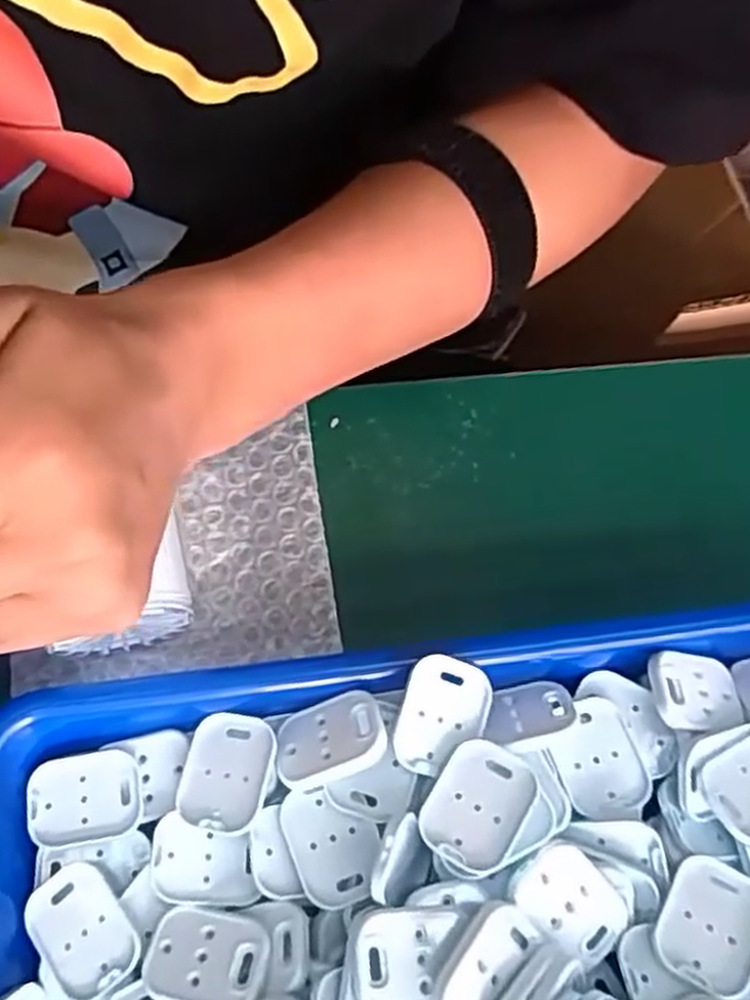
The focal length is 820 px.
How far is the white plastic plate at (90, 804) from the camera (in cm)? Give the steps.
Endpoints: (25, 798), (141, 798)
Actual span ≈ 4.0 cm
Span in the image = 141 - 25 = 116 px
Distance from the camera = focal length · actual span / span in the image = 820 · 4.0 / 116 = 28.3 cm
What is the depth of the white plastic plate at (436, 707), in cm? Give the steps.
Endpoints: (459, 659), (425, 776)
Actual span ≈ 4.1 cm
Span in the image = √((459 - 425)² + (776 - 659)²) = 122 px
Distance from the camera = focal length · actual span / span in the image = 820 · 4.1 / 122 = 27.6 cm
